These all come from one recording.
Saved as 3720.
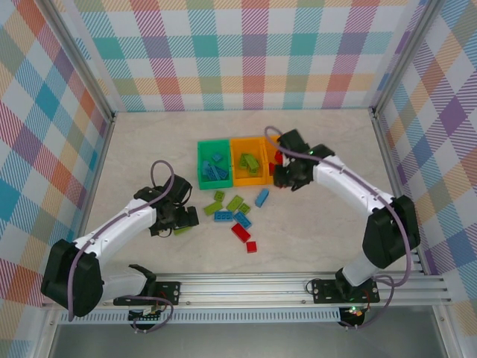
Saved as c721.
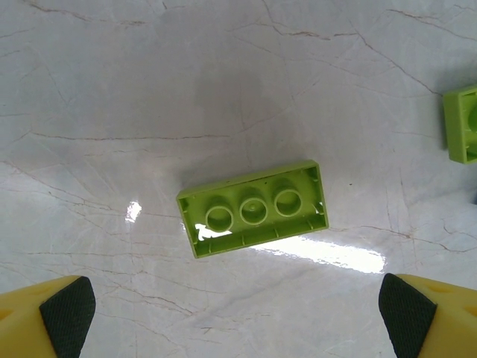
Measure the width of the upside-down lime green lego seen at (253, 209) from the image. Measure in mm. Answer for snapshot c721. Edge to edge, the upside-down lime green lego seen at (253, 209) spans 32 millimeters.
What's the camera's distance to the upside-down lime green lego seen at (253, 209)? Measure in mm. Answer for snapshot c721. The upside-down lime green lego seen at (253, 209) is at a depth of 137 millimeters.
